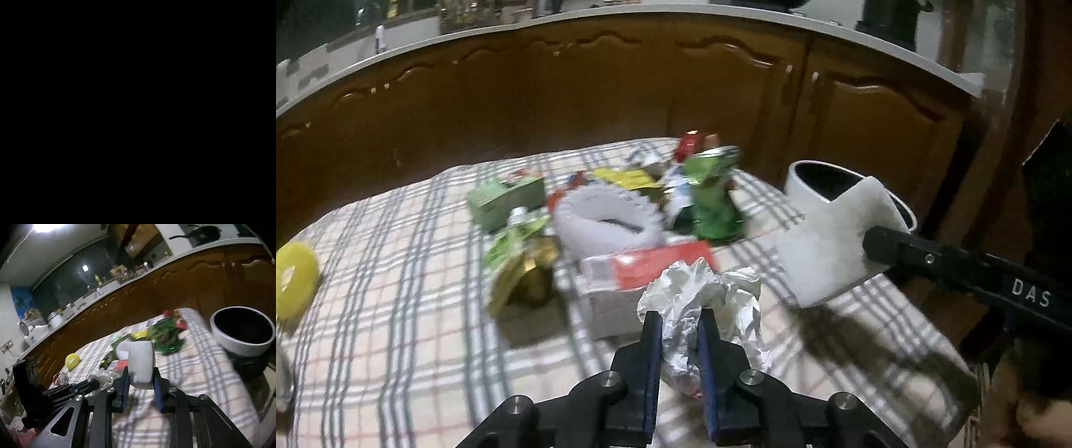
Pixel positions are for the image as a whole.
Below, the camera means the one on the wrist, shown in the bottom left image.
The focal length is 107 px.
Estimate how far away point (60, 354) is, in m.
0.913
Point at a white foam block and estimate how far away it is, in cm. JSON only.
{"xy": [141, 362], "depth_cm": 11.3}
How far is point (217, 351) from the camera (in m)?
0.164
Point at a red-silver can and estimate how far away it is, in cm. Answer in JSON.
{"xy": [59, 378], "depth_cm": 34.5}
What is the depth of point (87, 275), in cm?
148.3
